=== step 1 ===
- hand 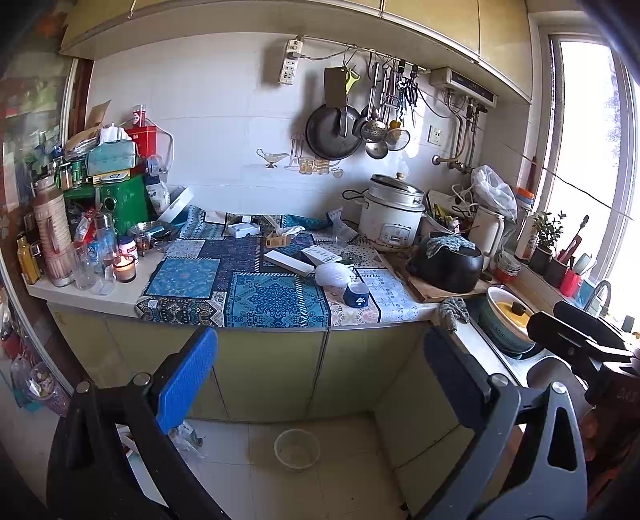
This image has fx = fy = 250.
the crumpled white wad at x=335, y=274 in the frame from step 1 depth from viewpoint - 656 millimetres
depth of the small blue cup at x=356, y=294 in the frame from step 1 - 613 millimetres
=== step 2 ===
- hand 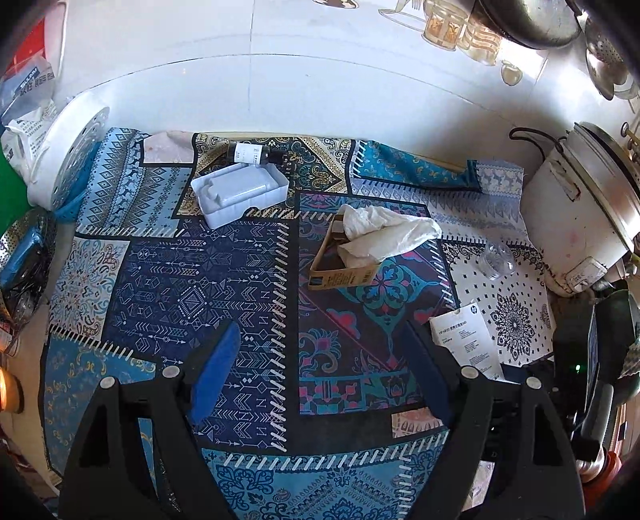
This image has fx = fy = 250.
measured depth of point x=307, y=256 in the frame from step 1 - 788 millimetres
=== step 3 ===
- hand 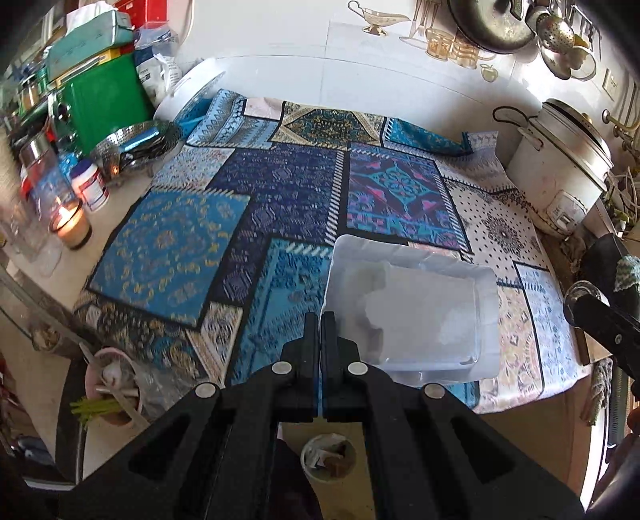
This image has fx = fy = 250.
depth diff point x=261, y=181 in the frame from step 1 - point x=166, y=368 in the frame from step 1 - 883 millimetres
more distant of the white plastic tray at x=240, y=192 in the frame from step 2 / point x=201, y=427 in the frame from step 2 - the white plastic tray at x=240, y=192 in the frame from step 2
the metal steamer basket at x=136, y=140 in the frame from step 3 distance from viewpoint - 324 millimetres
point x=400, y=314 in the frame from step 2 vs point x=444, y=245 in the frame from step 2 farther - point x=444, y=245 in the frame from step 2
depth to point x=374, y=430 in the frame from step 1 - 946 millimetres
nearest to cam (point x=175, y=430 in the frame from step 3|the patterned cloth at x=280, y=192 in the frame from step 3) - point x=175, y=430 in the frame from step 3
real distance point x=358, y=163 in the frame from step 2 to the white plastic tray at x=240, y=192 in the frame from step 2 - 191 millimetres
